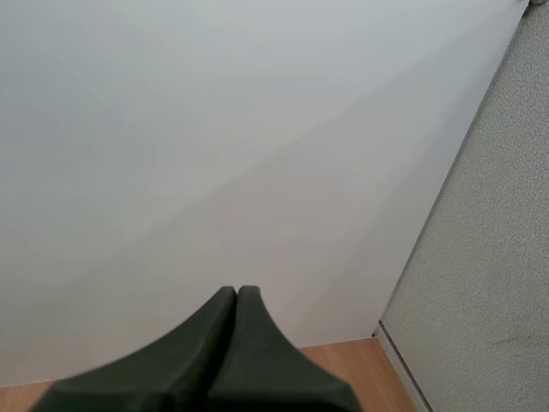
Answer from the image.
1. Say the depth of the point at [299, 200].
It's roughly 45.9 cm from the lens.
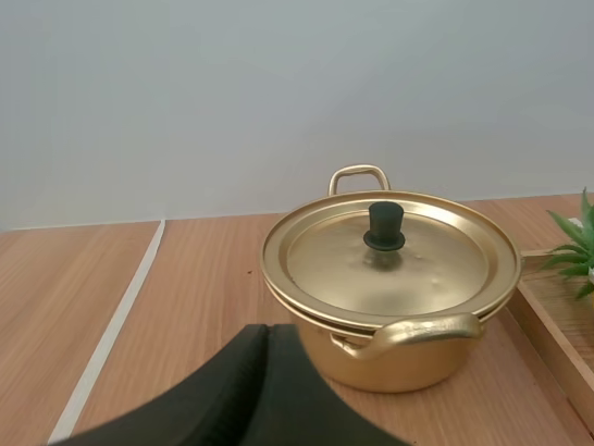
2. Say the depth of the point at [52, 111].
It's roughly 44.2 cm from the lens.
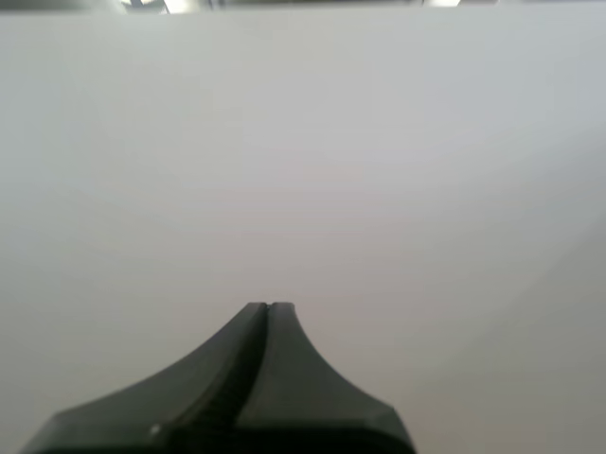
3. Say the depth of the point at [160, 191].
It's roughly 53.1 cm from the lens.
